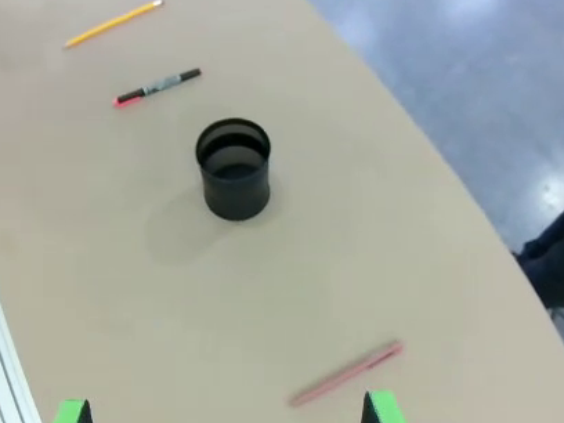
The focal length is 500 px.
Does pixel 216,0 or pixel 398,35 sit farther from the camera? Pixel 398,35.
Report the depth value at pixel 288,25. Roughly 30.0in.
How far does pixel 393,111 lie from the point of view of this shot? Roughly 27.2in.
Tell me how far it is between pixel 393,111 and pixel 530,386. Roughly 16.0in.
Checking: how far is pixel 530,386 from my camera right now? Roughly 20.8in.
